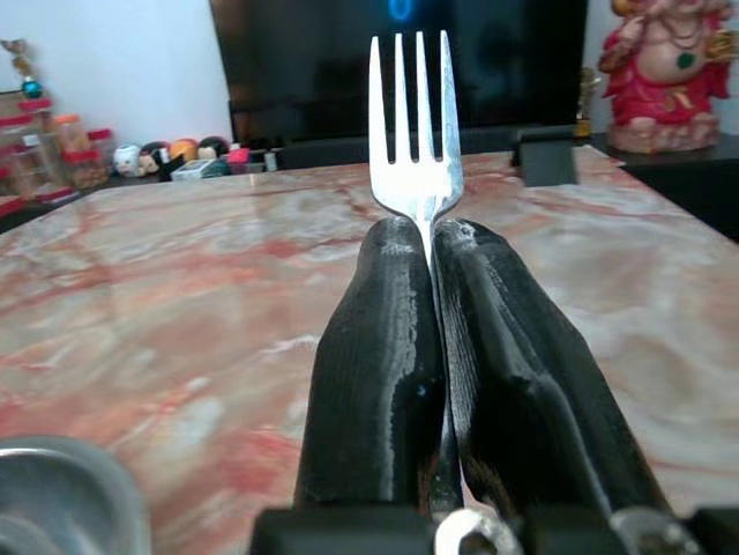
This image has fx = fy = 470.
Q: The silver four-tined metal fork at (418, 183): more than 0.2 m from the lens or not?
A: no
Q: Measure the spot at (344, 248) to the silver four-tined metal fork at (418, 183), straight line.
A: about 0.345 m
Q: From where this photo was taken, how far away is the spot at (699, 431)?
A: about 0.218 m
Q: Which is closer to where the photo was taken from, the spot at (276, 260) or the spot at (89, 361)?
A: the spot at (89, 361)
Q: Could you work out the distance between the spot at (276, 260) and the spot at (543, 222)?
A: about 0.267 m
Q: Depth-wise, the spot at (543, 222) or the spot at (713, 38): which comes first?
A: the spot at (543, 222)
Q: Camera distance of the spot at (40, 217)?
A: about 0.720 m
